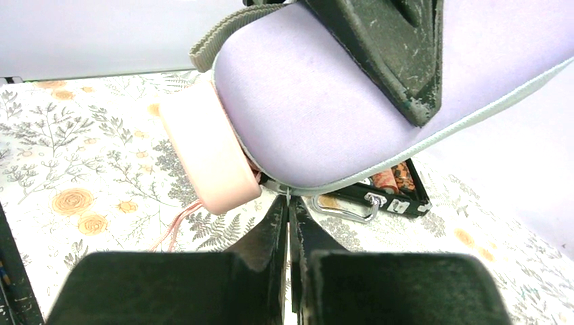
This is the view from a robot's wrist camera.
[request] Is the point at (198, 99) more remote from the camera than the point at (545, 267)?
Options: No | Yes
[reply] No
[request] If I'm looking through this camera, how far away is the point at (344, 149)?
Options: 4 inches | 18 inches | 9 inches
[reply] 4 inches
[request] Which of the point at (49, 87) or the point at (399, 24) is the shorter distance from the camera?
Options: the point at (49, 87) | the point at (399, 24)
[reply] the point at (399, 24)
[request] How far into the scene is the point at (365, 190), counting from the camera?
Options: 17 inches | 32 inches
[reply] 17 inches
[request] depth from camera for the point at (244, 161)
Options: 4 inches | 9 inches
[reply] 4 inches
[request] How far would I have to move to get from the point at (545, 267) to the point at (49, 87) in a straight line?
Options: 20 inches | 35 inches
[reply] 35 inches
